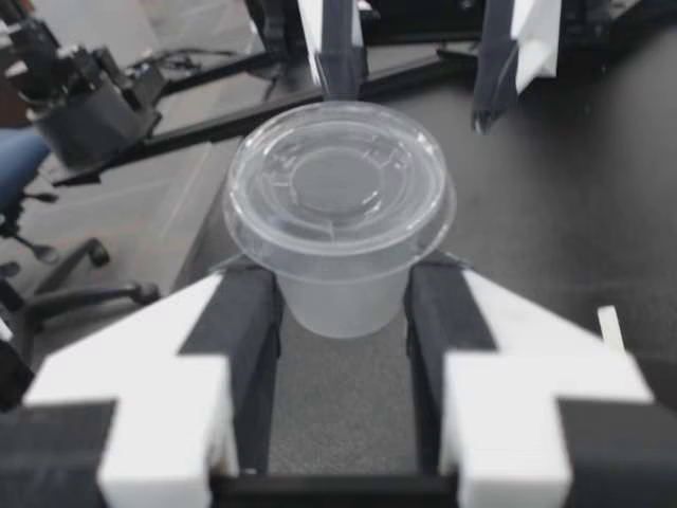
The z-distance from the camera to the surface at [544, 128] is 0.537 m.
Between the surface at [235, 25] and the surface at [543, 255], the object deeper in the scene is the surface at [235, 25].
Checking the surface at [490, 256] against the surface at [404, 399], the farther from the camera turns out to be the surface at [490, 256].
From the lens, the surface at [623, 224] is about 0.420 m away.
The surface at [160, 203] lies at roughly 2.363 m from the camera.
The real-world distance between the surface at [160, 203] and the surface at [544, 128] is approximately 1.988 m.
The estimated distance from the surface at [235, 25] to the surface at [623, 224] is 3.626 m.
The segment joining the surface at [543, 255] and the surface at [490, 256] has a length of 0.034 m.
